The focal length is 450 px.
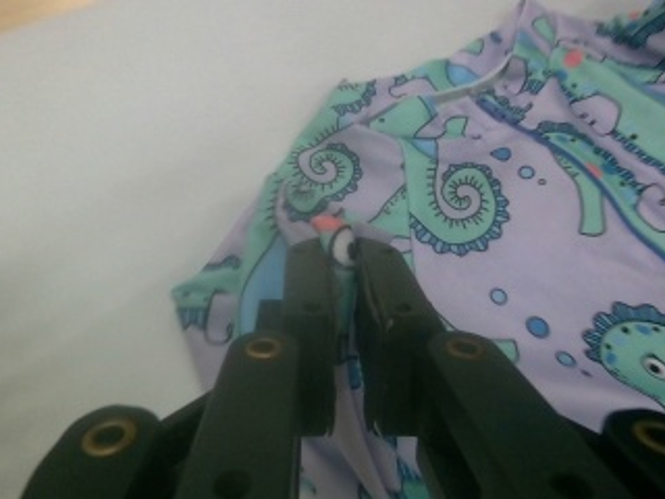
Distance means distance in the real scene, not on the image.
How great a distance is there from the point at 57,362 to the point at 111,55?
0.530 feet

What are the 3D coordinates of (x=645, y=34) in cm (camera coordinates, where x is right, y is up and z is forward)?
(16.3, 11.3, 24.9)

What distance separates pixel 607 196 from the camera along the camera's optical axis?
197mm

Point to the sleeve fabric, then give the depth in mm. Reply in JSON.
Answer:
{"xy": [333, 244], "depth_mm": 104}

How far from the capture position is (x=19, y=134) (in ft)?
0.645

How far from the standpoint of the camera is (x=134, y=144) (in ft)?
0.655

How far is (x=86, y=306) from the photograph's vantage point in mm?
162

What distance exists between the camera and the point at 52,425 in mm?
142

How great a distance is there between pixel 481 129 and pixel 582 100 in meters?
0.059

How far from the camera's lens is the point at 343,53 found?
0.791 ft

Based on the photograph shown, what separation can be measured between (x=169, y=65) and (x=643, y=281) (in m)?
0.235

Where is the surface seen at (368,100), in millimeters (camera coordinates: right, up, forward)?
(17, 72, 221)

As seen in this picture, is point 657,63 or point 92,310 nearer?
point 92,310

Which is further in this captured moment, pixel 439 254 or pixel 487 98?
pixel 487 98

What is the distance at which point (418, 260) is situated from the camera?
17.8cm

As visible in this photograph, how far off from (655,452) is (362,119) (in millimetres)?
175

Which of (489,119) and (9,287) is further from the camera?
(489,119)

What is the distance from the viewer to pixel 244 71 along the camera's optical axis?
0.228 meters
